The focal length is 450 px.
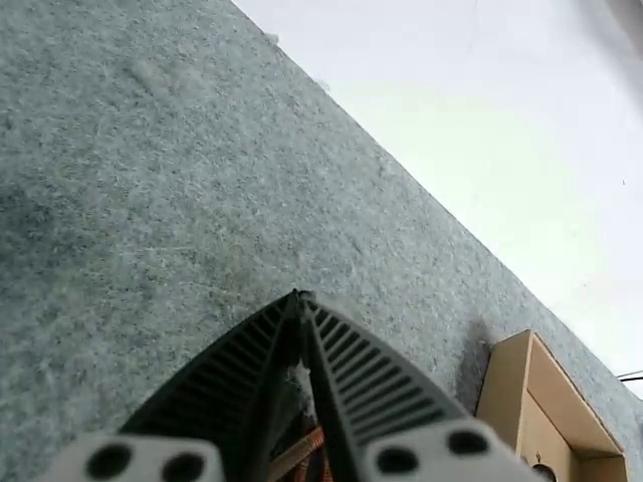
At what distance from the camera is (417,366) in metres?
0.32

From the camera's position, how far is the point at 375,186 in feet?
1.34

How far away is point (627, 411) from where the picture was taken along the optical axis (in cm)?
60.1

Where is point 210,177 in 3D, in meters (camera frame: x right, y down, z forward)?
(-0.066, -0.038, 0.267)

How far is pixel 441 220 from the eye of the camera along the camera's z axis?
474mm

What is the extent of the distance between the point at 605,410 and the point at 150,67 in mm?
606

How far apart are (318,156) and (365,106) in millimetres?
102

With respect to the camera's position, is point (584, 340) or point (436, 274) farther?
point (584, 340)

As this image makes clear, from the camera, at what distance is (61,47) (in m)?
0.24

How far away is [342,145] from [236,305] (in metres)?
0.21

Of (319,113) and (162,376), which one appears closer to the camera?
(162,376)

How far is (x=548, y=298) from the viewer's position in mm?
566

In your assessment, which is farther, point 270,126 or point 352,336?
point 270,126

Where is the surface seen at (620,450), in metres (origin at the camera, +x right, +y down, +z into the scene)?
(0.268, 0.187, 0.405)

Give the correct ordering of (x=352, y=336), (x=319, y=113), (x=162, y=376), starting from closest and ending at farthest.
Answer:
(x=352, y=336) → (x=162, y=376) → (x=319, y=113)

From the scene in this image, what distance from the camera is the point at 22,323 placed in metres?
0.16

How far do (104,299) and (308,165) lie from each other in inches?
7.78

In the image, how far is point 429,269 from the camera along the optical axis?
405 millimetres

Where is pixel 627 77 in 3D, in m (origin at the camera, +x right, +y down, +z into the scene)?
(0.256, -0.138, 0.379)

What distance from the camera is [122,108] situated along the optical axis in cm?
24.6

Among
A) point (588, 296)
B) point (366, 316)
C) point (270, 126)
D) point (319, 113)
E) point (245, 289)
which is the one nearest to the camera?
point (245, 289)

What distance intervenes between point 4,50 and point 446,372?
336 mm

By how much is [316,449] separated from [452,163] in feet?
1.08
